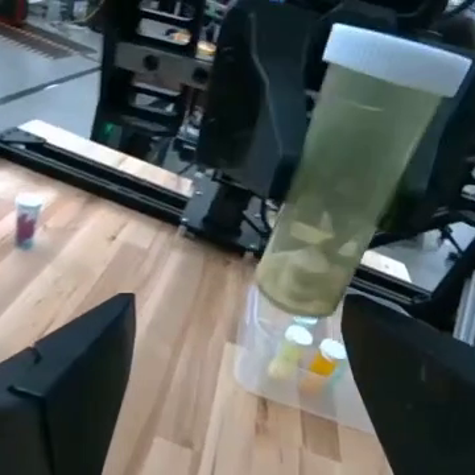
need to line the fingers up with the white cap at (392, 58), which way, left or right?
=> right
